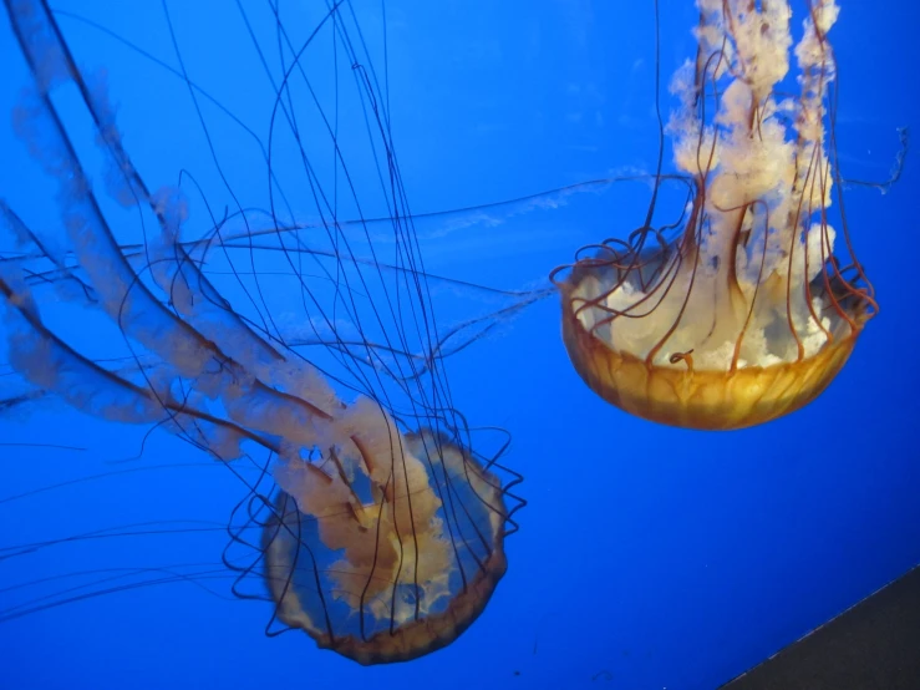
Compute the depth of the jellyfish bell @ (385, 546) in camera coordinates. (Unit: cm) Roughly is fine.
91 centimeters

From the jellyfish bell @ (385, 546), how far is point (745, 295)? (Unit: cm) Roughly is fine.
42 centimeters

Let me know the depth of point (745, 295). (Unit: cm) Roughly is fine.
95 centimeters

Estimate the distance that separates point (320, 304) and point (187, 146). (Unit: cm) Roughly is fine.
17 centimeters

So how far away from us is point (187, 146) in this picture? (Unit: cm) Roughly is fine.
74 centimeters

Which object lies further away from the lens, point (320, 304) or point (671, 526)?
Point (671, 526)

